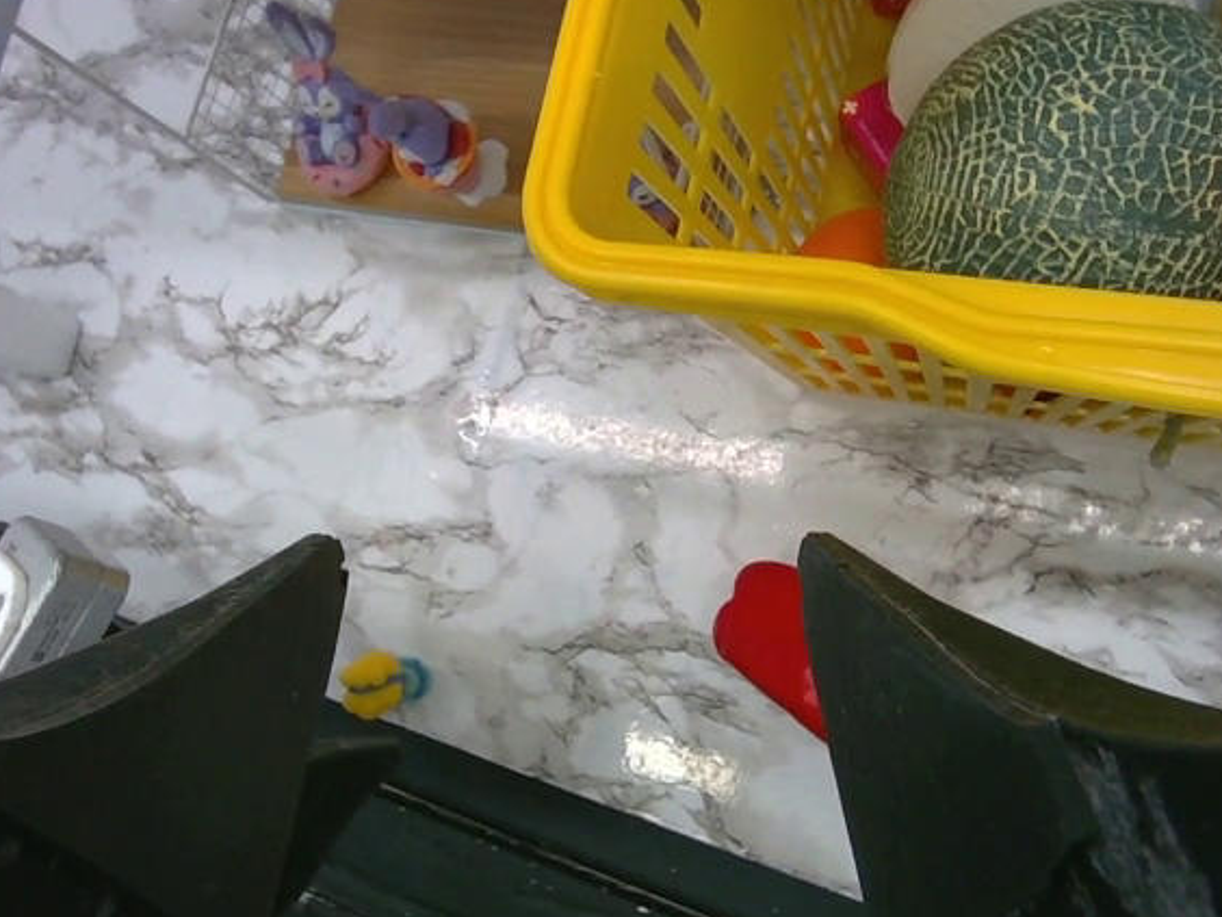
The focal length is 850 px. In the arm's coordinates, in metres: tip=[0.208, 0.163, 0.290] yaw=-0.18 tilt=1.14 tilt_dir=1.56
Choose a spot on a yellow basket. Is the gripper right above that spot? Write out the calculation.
Yellow basket: at (718, 33)
Going straight down, the gripper lands at: (771, 603)
Gap right in the image ≈ 0.013 m, after correcting for the viewing angle (in raw pixels, the point is left of the landing spot)
Gap up in the image ≈ 0.172 m
Image right, in the arm's axes = (cos(yaw), sin(yaw)) = (cos(-0.18), sin(-0.18)) = (0.984, -0.179)
Image up, in the arm's axes = (-sin(yaw), cos(yaw)) = (0.179, 0.984)
Move = gap right × image right + gap up × image up = 0.013 × (0.984, -0.179) + 0.172 × (0.179, 0.984) = (0.044, 0.167) m
Goal = tip + move = (0.208, 0.163) + (0.044, 0.167) = (0.252, 0.330) m
Distance to move = √(0.044² + 0.167²) = 0.173 m
Lined up (within 0.02 m)? 0.173 ≥ 0.02, so no
